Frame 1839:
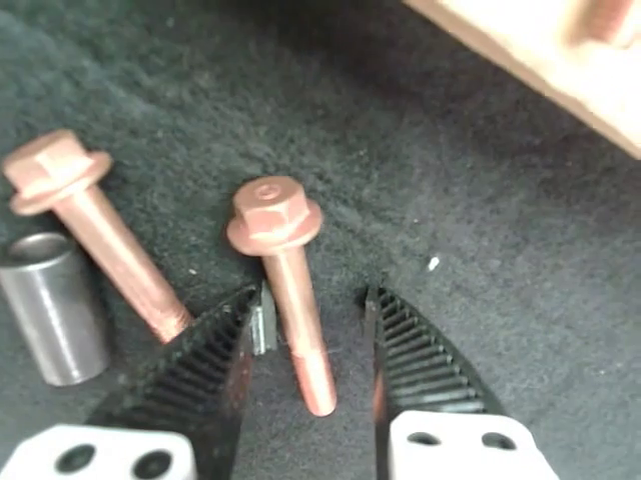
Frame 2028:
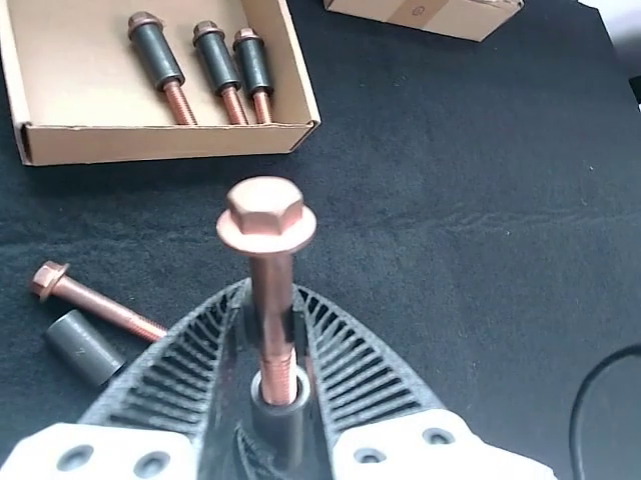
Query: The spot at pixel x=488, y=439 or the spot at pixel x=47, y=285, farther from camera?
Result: spot at pixel x=488, y=439
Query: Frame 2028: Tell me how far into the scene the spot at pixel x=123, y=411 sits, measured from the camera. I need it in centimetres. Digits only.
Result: 8.1
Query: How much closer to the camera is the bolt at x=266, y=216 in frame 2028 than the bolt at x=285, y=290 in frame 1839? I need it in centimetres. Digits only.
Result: 2.2
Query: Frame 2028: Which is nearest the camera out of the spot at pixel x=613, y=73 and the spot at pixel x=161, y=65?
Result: spot at pixel x=161, y=65
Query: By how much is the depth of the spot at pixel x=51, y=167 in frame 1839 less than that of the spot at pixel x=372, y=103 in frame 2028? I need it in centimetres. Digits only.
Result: 26.0
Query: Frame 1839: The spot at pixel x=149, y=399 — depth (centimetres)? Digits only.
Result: 8.3
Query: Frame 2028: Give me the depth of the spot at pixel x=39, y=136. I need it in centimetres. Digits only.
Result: 19.1
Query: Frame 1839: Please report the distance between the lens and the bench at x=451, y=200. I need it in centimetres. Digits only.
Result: 11.5
